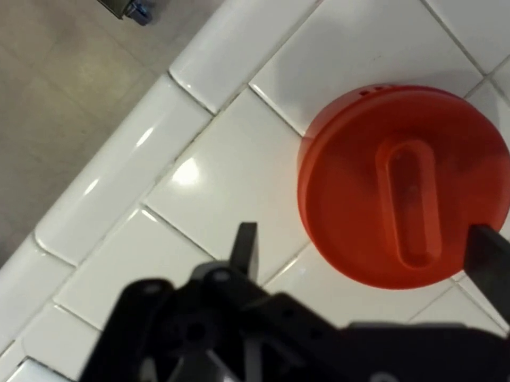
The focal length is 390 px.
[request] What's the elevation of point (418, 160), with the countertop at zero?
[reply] 71 millimeters
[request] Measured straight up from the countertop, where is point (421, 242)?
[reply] 71 millimeters
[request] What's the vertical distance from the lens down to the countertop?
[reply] 259 millimeters
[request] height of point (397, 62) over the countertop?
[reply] 0 millimeters
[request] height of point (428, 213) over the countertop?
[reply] 71 millimeters
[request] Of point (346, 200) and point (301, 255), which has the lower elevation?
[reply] point (301, 255)
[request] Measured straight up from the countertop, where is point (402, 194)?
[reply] 69 millimeters
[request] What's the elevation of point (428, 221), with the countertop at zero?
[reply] 71 millimeters
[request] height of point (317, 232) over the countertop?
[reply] 60 millimeters
